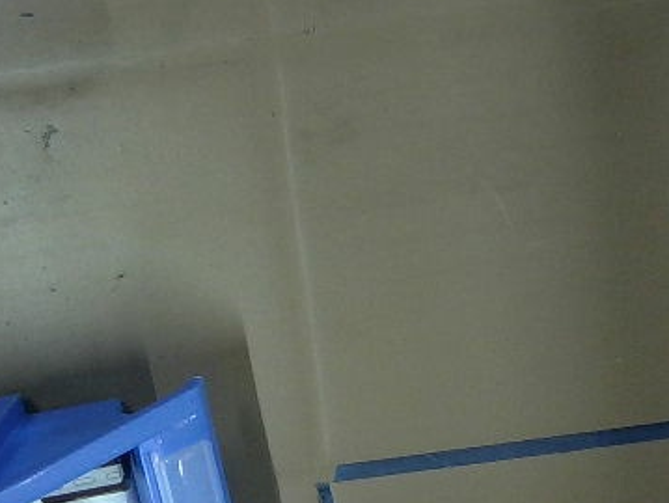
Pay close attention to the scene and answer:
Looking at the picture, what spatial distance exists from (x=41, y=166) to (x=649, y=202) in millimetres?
319

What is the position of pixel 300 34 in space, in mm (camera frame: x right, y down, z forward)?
(-17, -110, 432)

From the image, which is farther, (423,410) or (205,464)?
(423,410)

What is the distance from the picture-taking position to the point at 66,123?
43.3 cm

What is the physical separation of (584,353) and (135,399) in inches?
9.72

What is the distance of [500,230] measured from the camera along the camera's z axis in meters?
0.465

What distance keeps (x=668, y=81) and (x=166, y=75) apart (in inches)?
10.10

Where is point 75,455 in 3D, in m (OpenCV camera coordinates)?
(-0.113, 0.090, 0.373)

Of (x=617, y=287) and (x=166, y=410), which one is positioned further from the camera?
(x=617, y=287)

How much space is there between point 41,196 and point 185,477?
0.531ft

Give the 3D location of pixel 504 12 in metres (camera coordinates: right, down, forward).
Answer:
(0.085, -0.121, 0.438)

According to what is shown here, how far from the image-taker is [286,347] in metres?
0.470

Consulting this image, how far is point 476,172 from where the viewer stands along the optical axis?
17.96 inches

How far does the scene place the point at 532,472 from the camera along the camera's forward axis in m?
0.499

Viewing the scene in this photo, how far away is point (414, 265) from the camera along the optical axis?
0.465 meters

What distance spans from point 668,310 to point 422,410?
14.3 centimetres

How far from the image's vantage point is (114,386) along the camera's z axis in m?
0.467

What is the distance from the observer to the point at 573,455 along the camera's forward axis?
499 mm

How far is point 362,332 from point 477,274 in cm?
6.9

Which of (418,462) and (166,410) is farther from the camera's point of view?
(418,462)

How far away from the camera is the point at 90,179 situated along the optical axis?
1.445ft
